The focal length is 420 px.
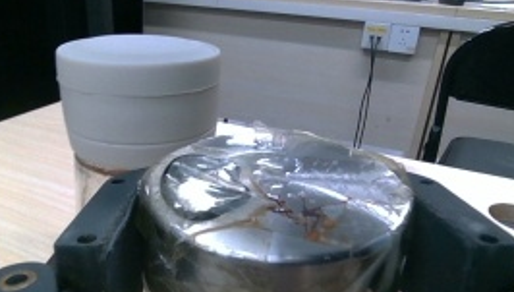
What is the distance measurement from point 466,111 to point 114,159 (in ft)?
4.57

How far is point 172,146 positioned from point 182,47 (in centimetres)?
3.9

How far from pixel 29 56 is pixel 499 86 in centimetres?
134.9

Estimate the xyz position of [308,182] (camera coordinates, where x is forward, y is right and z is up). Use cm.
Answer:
(8.6, 1.0, -0.7)

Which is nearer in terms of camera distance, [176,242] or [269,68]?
[176,242]

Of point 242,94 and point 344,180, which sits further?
point 242,94

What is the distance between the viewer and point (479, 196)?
0.40m

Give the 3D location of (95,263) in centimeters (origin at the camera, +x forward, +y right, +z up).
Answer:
(6.5, -2.6, -1.9)

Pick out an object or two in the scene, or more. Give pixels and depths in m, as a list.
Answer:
- jar (277, 232): 0.070 m

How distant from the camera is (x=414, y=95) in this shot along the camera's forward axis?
1449 millimetres

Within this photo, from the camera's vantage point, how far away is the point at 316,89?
5.124ft

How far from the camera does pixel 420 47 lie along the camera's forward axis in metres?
1.40

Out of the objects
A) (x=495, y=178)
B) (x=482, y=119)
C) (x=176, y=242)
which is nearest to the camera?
(x=176, y=242)

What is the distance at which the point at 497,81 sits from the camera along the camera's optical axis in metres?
0.81

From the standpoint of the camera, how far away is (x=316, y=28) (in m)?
1.49

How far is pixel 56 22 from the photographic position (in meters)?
1.40

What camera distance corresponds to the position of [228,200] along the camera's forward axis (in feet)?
0.26
